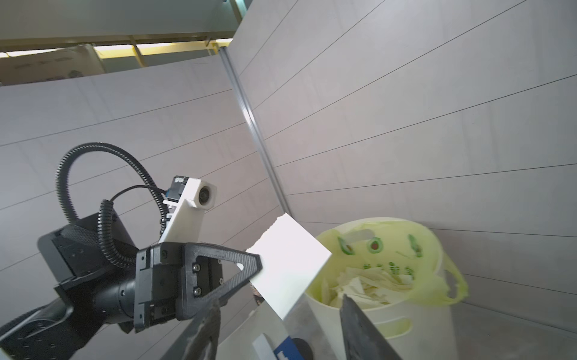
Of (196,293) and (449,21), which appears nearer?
(196,293)

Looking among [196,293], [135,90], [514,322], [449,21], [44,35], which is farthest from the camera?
[44,35]

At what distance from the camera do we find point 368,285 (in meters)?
0.454

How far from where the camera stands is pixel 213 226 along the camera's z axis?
750mm

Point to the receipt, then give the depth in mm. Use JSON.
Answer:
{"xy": [288, 267], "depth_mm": 197}

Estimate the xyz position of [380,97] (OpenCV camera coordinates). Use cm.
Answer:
(23.9, -20.8, 48.0)

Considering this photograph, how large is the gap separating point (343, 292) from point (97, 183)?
715 mm

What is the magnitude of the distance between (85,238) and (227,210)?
0.559 m

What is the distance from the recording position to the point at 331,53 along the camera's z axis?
0.520 meters

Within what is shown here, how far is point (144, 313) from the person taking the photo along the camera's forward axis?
7.31 inches

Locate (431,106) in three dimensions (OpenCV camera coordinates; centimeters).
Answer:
(31.7, -16.5, 41.9)

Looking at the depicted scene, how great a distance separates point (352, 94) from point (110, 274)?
0.583 meters

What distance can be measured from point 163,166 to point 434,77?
0.761m

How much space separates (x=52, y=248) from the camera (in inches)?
8.59

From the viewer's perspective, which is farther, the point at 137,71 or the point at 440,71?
the point at 137,71

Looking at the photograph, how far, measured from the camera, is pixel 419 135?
0.455m

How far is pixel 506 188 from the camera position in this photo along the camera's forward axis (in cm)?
39.2

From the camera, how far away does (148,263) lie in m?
0.201

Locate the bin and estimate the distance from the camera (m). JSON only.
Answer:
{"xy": [406, 321], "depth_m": 0.280}
